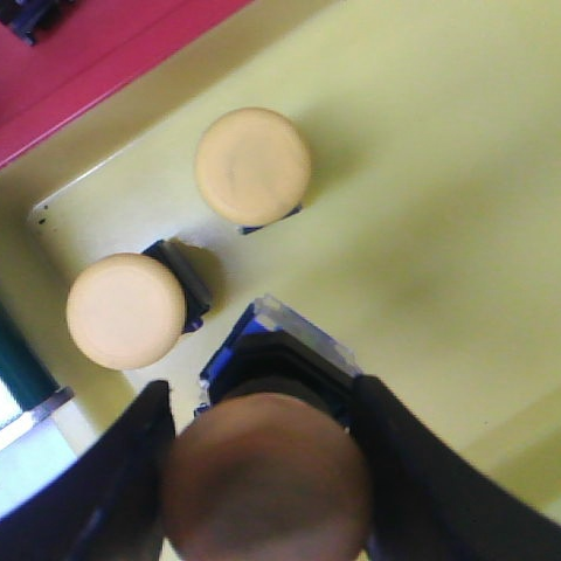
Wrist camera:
### From the yellow button at <253, 170>, in which camera directions and by how much does the yellow tray at <459, 246> lie? Left/right, up/down, forward/back please. Answer in cm.
9.3 centimetres right / 2.2 centimetres down / 7.6 centimetres forward

### Do you think the yellow button is narrow enough for the gripper fingers if they open to 6 centimetres? (Y/N)
Y

